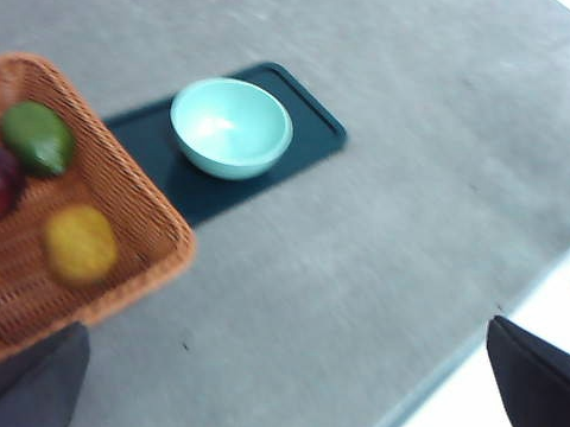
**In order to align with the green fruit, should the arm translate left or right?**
That's left.

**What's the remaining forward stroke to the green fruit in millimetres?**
367 millimetres along the approach axis.

